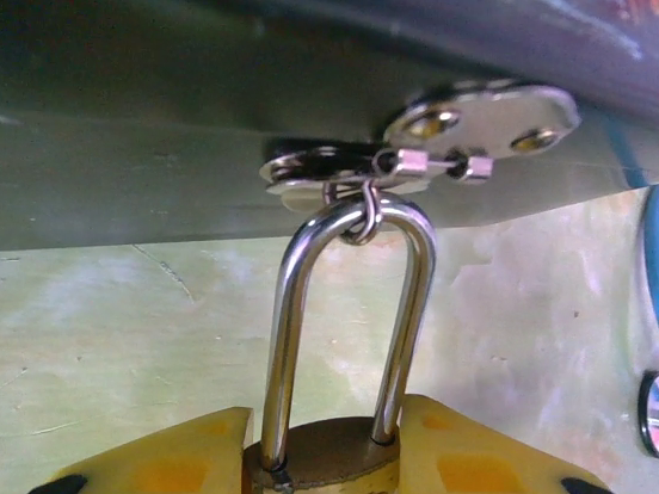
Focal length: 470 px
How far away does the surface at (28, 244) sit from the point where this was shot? 3.5 inches
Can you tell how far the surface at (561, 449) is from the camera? 8.1 inches
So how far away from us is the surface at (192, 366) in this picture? 4.4 inches
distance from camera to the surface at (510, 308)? 7.6 inches
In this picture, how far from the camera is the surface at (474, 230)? 7.3 inches
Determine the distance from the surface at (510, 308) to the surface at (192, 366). 5.3 inches
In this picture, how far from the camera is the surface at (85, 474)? 2.5 inches
